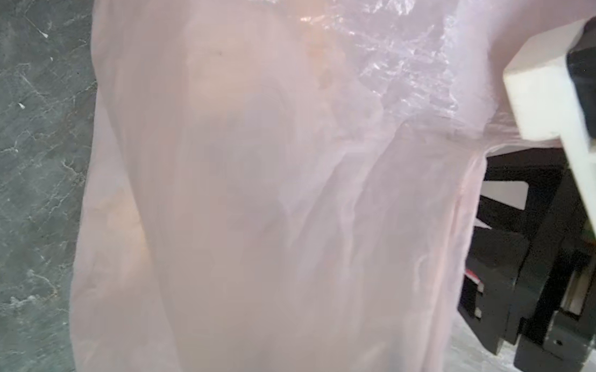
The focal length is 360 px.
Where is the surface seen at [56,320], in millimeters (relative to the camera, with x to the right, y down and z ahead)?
(-195, 101, 322)

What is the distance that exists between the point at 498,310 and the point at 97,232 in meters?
0.290

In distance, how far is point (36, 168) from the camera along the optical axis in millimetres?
302

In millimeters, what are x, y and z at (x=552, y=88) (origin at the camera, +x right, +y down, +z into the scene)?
(79, -28, 103)

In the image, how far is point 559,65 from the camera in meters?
0.099

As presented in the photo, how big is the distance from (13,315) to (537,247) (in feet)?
1.239

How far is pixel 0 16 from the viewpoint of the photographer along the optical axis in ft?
0.929

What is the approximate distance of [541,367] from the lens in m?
0.144

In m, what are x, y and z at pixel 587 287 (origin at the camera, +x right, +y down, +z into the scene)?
(0.109, 0.036, 0.129)

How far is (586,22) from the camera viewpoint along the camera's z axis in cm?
10.1

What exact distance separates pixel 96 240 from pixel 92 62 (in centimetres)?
13.1

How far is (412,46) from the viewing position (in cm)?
11.0

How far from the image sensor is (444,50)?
0.111 metres

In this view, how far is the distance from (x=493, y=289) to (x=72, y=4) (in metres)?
0.332

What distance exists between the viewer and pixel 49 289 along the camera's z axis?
1.043 feet

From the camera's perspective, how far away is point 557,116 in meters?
0.107
